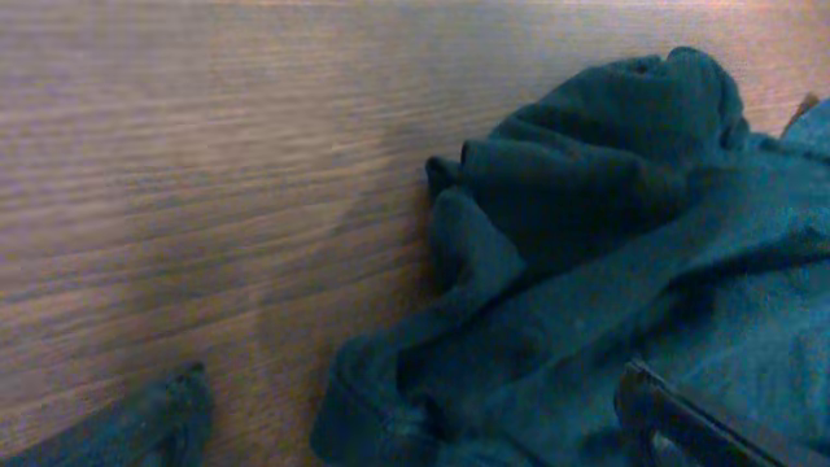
Input: Where do I need to move, side to side and up and down, to be pointing at the cloth @ 629,226? Roughly is fine.
Output: Right 3in, then up 0in
Input: gripper pushed 6in where it points... still short of the cloth @ 629,226?
Output: No
